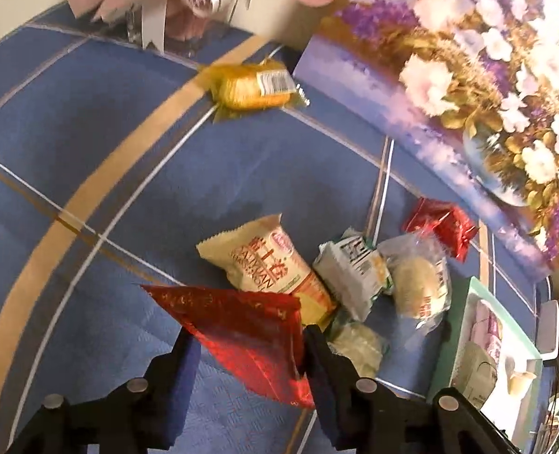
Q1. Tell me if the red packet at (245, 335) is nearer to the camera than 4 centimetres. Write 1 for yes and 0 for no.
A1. 0

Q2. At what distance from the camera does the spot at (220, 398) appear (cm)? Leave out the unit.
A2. 16.3

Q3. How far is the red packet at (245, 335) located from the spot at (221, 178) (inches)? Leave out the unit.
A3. 6.8

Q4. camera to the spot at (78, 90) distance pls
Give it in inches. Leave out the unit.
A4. 8.9

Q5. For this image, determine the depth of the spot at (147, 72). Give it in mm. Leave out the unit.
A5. 265

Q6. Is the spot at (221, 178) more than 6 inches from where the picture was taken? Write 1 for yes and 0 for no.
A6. 1

